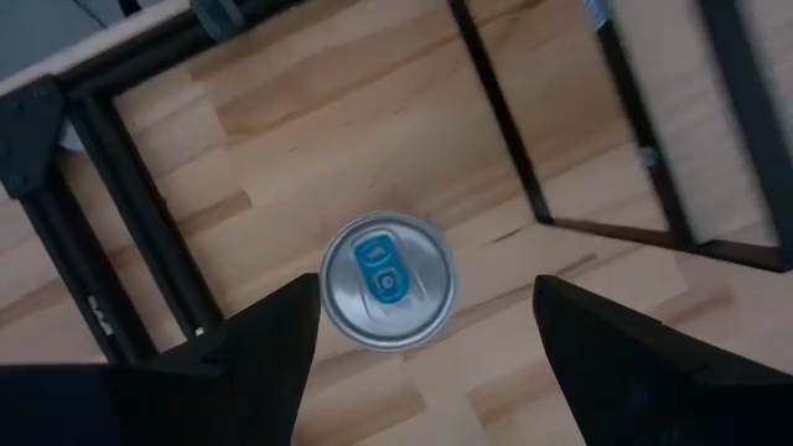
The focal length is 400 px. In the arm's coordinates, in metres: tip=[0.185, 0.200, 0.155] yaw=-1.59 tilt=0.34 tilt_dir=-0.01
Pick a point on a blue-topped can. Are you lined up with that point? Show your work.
Blue-topped can: at (387, 281)
Where the gripper would land: (427, 277)
Offset right in the picture ≈ -0.015 m
Offset up in the picture ≈ -0.001 m
Picture right, in the arm's axes = (cos(yaw), sin(yaw)) = (cos(-1.59), sin(-1.59)) = (-0.019, -1.000)
Picture up, in the arm's axes = (-sin(yaw), cos(yaw)) = (1.000, -0.019)
Move = offset right * picture right + offset up * picture up = -0.015 * (-0.019, -1.000) + (-0.001) * (1.000, -0.019) = (-0.001, 0.015) m
Target = tip + move = (0.185, 0.200) + (-0.001, 0.015) = (0.184, 0.215) m
Distance to move = sqrt((-0.001)^2 + 0.015^2) = 0.015 m
Lined up (within 0.02 m)? 0.015 < 0.02, so yes
